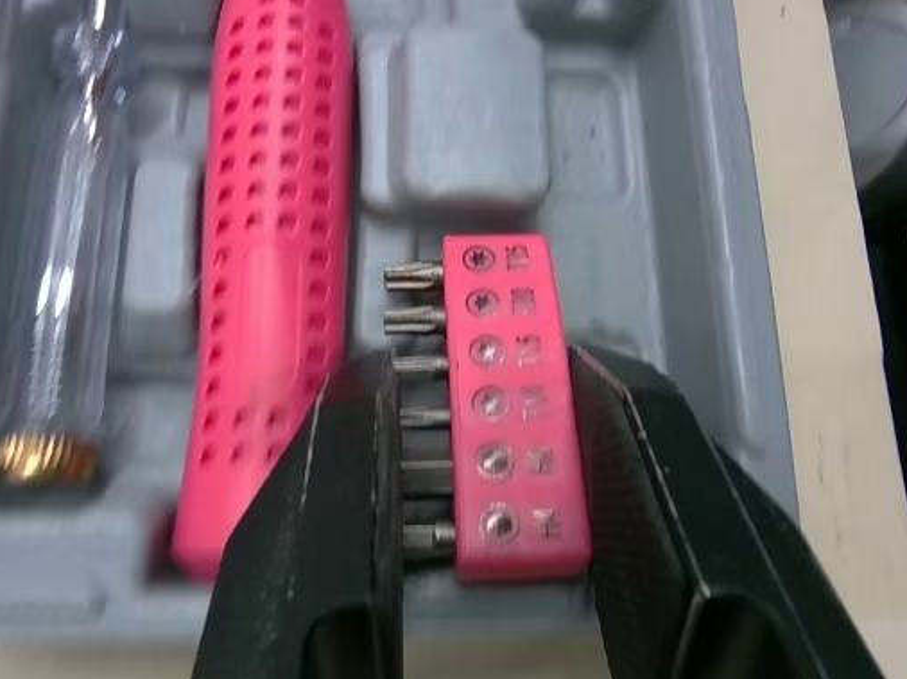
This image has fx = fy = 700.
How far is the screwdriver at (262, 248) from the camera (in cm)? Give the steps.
Physical size: about 2.1 cm
Edges: (202, 243), (347, 255)
Apparent size = sqrt((347 - 202)^2 + (255 - 243)^2) = 145 px
Depth = focal length * physical size / apparent size = 700 * 2.1 / 145 = 10.1 cm
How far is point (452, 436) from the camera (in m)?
0.090
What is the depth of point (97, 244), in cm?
10.5
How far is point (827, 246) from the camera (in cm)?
12.3
